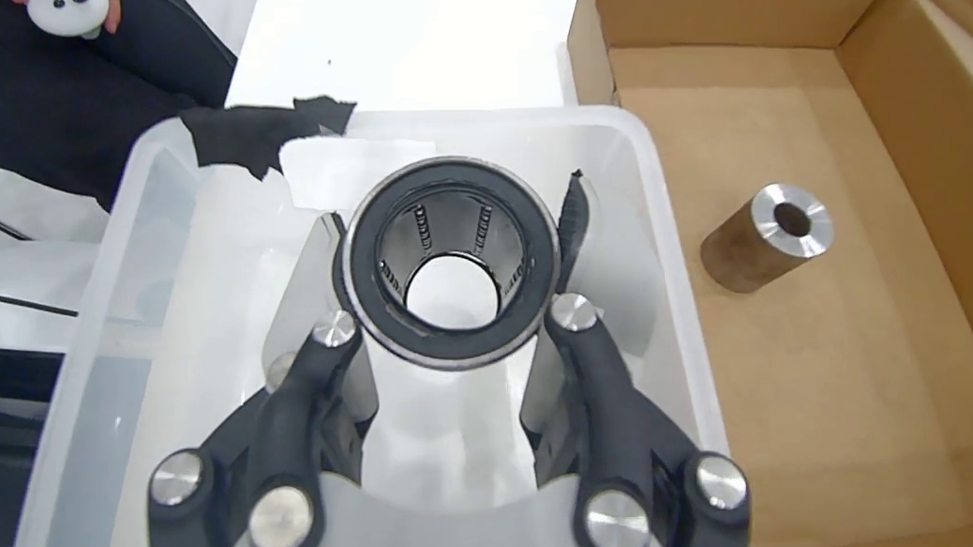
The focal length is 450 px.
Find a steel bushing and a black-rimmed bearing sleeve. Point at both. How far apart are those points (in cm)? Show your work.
Steel bushing: pixel (767, 249), depth ~ 19.7 cm
Black-rimmed bearing sleeve: pixel (449, 351), depth ~ 9.8 cm
Difference across the image ~ 13.8 cm
Depth difference = 19.7 - 9.8 = 9.9 cm
Total distance = sqrt(difference across the image**2 + depth difference**2) = sqrt(13.8**2 + 9.9**2) = 17.0 cm
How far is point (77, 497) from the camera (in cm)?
11.8
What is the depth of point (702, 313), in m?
0.23
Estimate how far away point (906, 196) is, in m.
0.26
